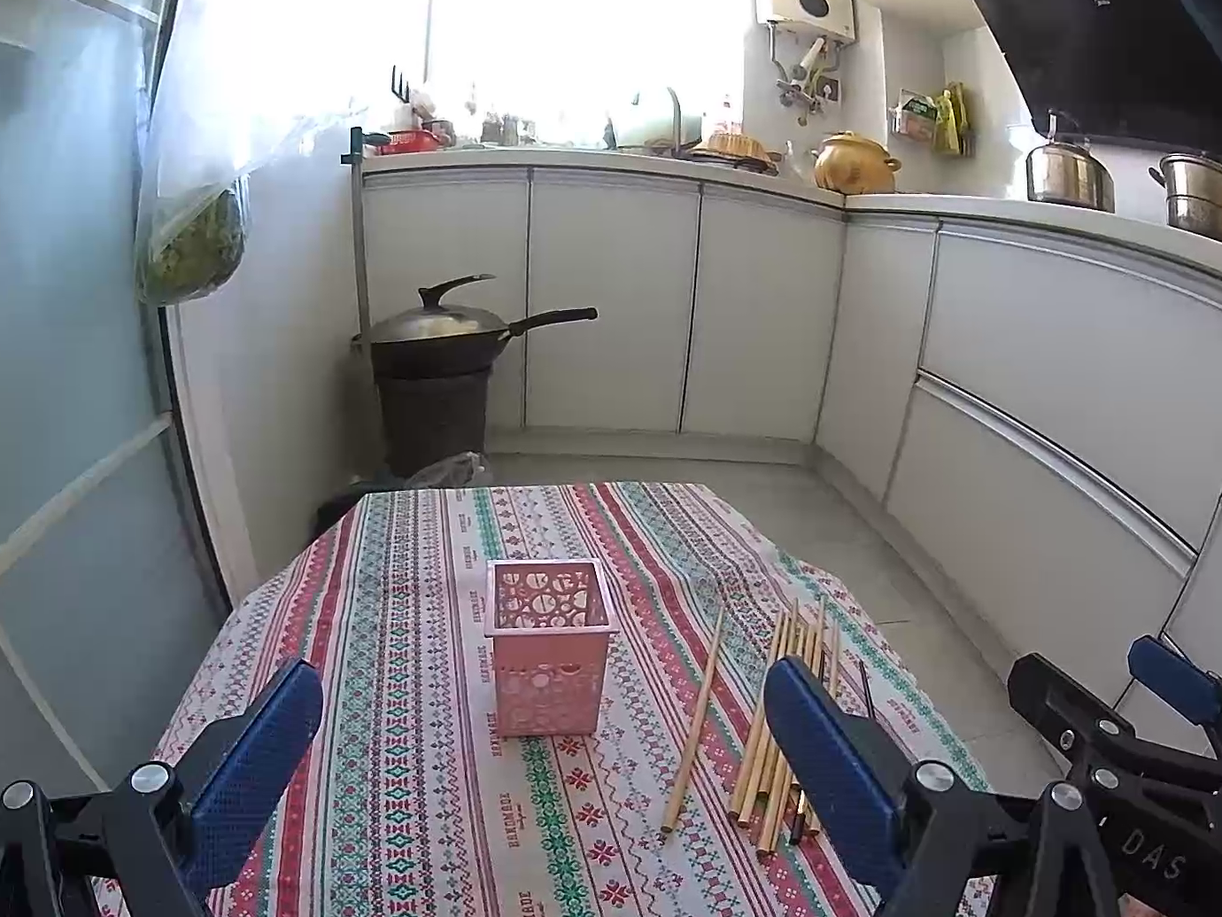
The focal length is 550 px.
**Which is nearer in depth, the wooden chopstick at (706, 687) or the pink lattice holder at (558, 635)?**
pink lattice holder

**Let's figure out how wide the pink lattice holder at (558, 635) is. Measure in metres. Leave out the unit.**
0.069

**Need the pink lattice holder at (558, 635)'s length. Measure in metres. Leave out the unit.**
0.122

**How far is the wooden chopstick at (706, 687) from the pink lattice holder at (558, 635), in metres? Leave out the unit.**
0.156

